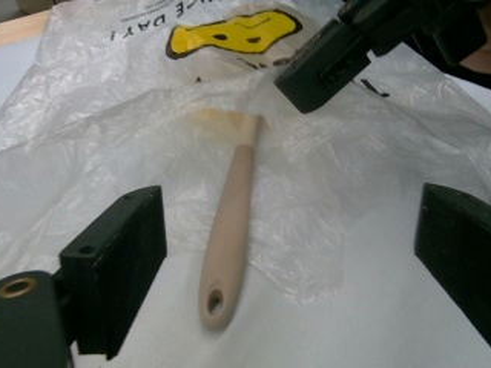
Q: For a two-finger grasp, how wide is the handle seen at (224,262)? (Unit: mm)
A: approx. 21 mm
Q: What's the depth to the handle seen at (224,262)? (Unit: mm)
A: approx. 185 mm
